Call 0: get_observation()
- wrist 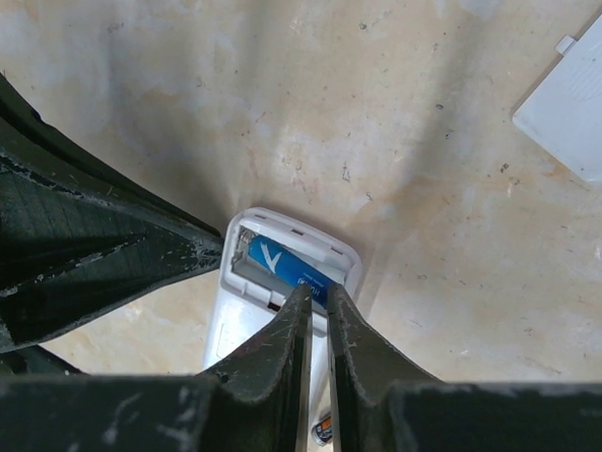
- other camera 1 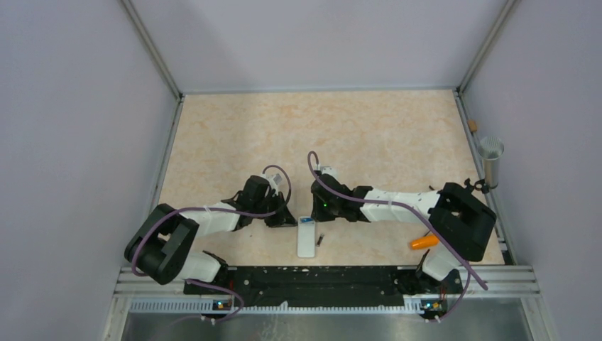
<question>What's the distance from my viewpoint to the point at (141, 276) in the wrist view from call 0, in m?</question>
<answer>0.171</answer>
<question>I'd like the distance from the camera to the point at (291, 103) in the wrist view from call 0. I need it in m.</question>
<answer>0.161</answer>
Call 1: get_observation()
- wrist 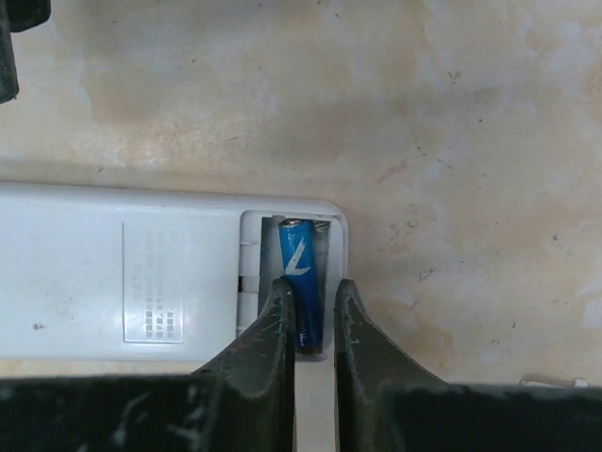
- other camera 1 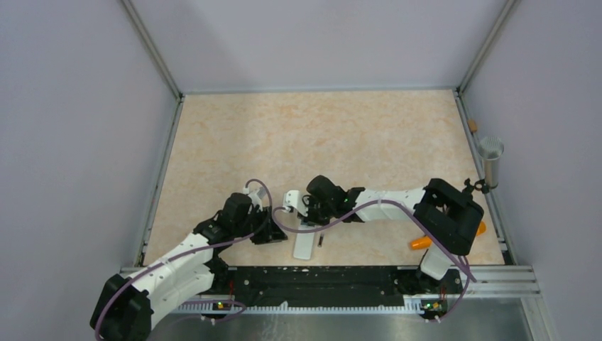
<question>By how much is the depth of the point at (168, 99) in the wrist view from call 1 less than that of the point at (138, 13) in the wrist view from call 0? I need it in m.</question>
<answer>0.033</answer>
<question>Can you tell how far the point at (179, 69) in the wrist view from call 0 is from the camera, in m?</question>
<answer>0.178</answer>
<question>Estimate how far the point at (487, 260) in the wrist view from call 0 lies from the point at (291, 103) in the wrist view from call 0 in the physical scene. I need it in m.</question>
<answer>0.089</answer>
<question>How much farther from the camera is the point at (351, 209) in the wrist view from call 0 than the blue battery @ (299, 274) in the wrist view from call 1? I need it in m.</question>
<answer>0.024</answer>
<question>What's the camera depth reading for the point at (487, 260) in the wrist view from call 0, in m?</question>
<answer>0.147</answer>
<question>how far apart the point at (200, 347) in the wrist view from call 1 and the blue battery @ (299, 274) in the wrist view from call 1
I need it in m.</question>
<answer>0.039</answer>
